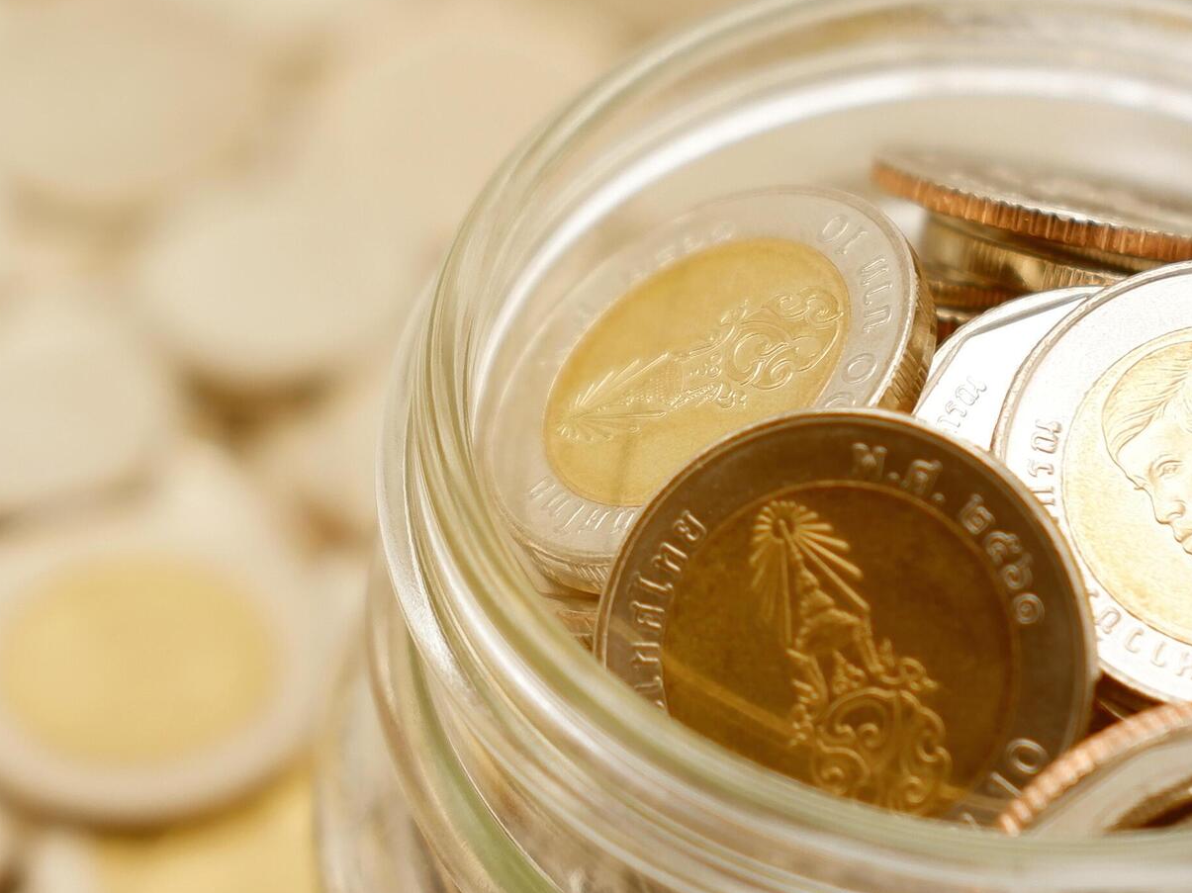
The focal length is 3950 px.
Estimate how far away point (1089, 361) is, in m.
0.21
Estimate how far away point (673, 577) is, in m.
0.20
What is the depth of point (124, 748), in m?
0.28
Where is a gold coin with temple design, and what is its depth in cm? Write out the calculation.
Location: (856, 610)
Edges: (628, 541), (1088, 692)
Span in the image = √((1088 - 628)² + (692 - 541)²) = 484 px
Actual span ≈ 2.5 cm
Distance = focal length × actual span / span in the image = 3950 × 2.5 / 484 = 20.4 cm
